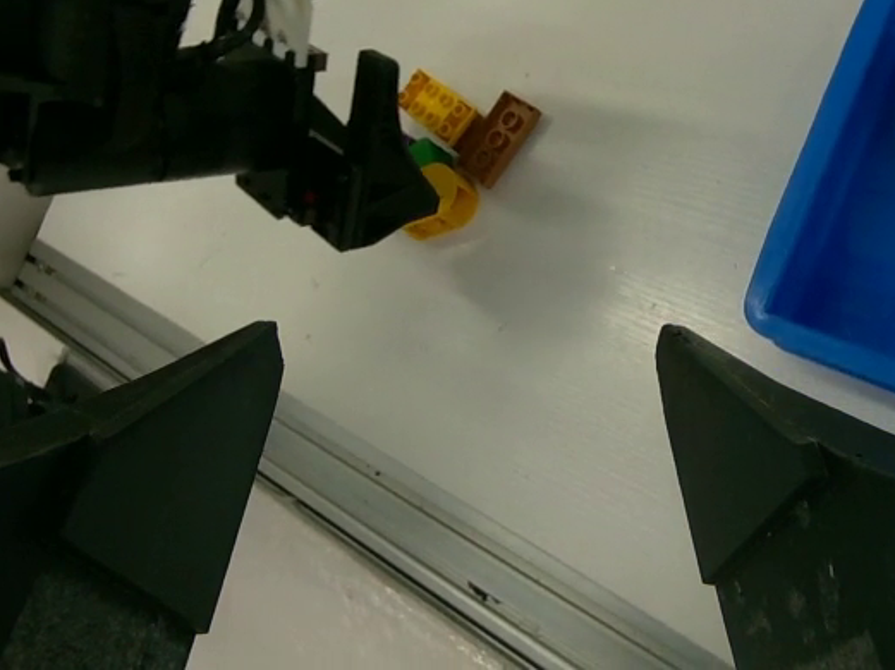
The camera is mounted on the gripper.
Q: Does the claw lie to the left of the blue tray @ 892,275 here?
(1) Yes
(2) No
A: 1
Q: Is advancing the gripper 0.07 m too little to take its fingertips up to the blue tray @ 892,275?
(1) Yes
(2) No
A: 1
